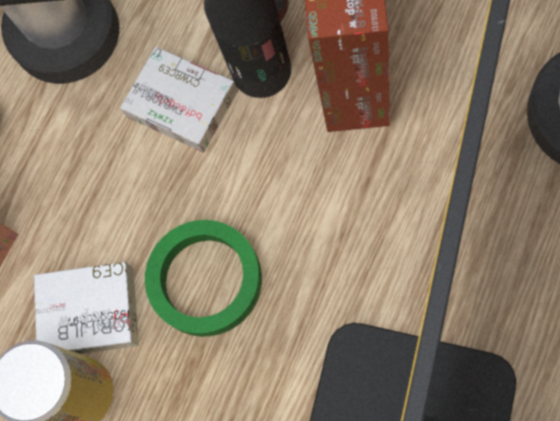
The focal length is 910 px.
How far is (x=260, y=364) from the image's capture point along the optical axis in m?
0.83

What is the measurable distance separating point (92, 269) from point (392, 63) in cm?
34.8

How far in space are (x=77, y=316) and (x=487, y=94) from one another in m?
0.55

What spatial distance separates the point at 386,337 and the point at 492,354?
0.09 m

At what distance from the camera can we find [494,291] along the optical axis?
0.82m

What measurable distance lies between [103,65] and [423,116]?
32.3 centimetres

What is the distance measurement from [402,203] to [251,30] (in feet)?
0.71

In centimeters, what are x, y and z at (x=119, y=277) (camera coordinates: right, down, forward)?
(-14.6, 6.1, 83.8)

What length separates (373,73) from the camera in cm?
75.6

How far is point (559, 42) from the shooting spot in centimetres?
87.7

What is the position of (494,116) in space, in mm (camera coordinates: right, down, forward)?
(206, -90, 865)

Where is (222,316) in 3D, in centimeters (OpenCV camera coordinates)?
(-5.2, 9.4, 82.0)

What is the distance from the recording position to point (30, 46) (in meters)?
0.91

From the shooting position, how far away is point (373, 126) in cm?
87.4

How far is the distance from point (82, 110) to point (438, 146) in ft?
1.16

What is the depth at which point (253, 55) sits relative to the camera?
2.650 ft

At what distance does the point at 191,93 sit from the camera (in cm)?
88.1

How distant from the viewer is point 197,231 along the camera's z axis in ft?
2.77
